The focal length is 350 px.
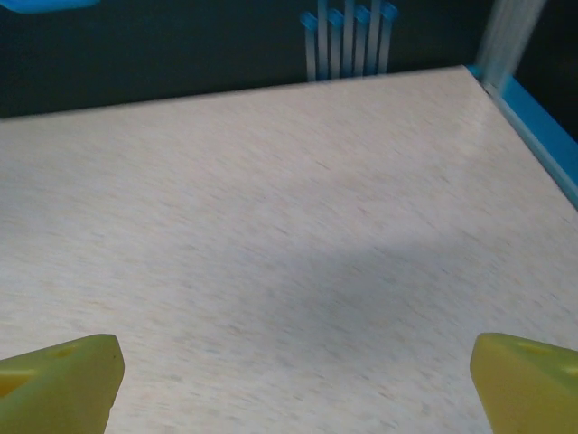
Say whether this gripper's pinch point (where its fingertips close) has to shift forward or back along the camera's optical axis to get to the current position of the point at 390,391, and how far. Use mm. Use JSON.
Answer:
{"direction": "forward", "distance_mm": 168}

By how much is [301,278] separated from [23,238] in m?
0.32

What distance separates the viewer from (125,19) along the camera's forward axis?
45.9 centimetres

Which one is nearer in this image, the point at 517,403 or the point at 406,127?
the point at 517,403

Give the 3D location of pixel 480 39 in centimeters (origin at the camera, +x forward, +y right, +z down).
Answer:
(51.4, 28.0, -26.6)

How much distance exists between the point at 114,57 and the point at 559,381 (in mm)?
584

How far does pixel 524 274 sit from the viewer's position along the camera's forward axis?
1.016 feet

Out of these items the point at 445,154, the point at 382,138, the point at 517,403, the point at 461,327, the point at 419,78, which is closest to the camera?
the point at 517,403

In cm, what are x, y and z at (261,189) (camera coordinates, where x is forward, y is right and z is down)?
(40.5, -3.3, -3.6)

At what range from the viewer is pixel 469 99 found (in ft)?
1.56

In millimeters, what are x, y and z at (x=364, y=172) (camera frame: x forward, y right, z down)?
(408, 85, -56)

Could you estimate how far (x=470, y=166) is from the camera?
0.40 metres

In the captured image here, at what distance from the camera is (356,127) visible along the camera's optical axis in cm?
46.1

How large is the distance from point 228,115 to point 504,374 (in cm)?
48.2

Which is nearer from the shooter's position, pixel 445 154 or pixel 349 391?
pixel 349 391

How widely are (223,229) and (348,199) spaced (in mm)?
137

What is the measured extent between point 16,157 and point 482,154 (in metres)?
0.61

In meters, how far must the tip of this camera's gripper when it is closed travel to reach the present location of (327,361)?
0.20

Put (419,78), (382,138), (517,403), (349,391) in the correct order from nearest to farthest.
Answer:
(517,403)
(349,391)
(382,138)
(419,78)

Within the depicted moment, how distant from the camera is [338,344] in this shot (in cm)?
28.7

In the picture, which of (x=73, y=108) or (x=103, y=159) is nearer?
(x=103, y=159)

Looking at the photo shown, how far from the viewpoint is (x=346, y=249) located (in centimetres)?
34.3

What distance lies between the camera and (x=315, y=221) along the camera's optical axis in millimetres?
369

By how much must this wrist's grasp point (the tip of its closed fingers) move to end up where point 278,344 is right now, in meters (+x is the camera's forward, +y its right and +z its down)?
(0.199, -0.011, 0.067)

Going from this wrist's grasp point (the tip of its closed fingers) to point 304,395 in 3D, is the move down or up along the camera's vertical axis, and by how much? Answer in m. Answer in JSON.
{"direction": "down", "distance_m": 0.097}

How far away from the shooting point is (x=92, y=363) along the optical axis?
0.08 m

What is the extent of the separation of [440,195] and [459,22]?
291 millimetres
